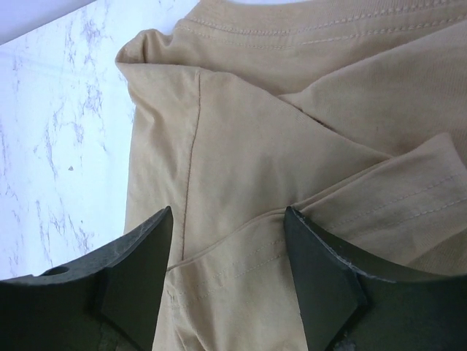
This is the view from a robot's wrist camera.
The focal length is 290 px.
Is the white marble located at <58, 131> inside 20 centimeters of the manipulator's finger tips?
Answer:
no
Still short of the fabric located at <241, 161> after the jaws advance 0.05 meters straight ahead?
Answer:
no
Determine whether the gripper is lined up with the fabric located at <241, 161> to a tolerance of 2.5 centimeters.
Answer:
yes
